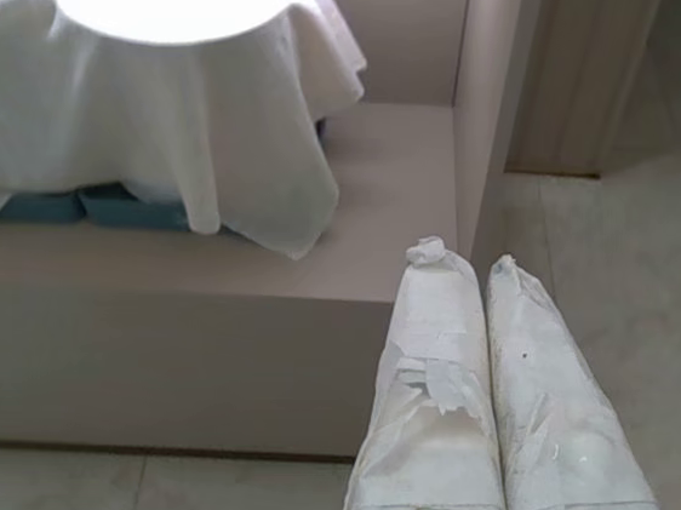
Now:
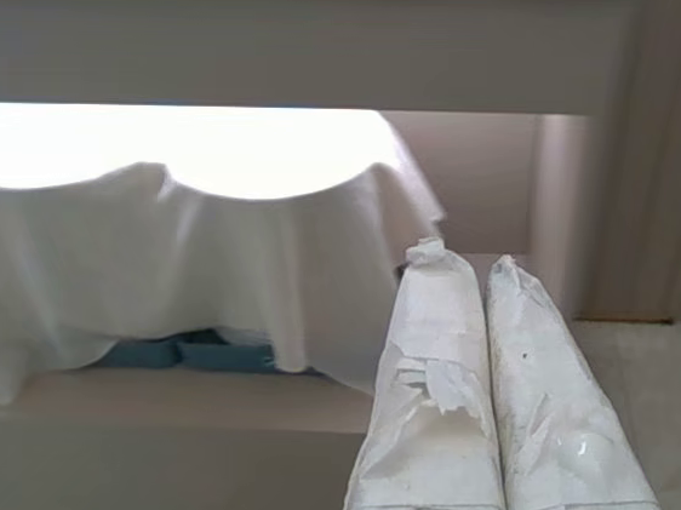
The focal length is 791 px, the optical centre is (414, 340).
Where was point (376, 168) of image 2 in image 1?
[293, 11]
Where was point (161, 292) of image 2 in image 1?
[58, 143]
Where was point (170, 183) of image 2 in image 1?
[61, 20]
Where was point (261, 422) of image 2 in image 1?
[174, 283]
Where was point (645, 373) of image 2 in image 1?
[568, 229]
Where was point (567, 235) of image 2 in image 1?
[497, 99]
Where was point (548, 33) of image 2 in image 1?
out of view
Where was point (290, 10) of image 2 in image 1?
out of view
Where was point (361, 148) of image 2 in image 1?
out of view
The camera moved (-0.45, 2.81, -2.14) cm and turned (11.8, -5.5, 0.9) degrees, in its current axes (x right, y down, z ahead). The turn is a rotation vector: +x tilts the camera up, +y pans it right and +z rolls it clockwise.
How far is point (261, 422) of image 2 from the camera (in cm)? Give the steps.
Same point in image 1: (174, 283)
Lens distortion: small
With the camera's turn undone = (174, 283) rotated by (-11.8, 5.5, -0.9) degrees = (254, 449)
Parallax in y = 449 - 422 = 27 px
Pixels from centre = 449 - 340 = 109 px
Depth = (focal length · move down - pixels from centre · move ahead) / parallax = (791 · 2.81 - 109 · (-2.14)) / 27 = (2222.71 - (-233.26)) / 27 = 2455.97 / 27 = 91.0 cm
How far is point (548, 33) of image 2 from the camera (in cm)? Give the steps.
Same point in image 1: out of view, so can't triangulate
Depth by eye ≈ 56.7 cm
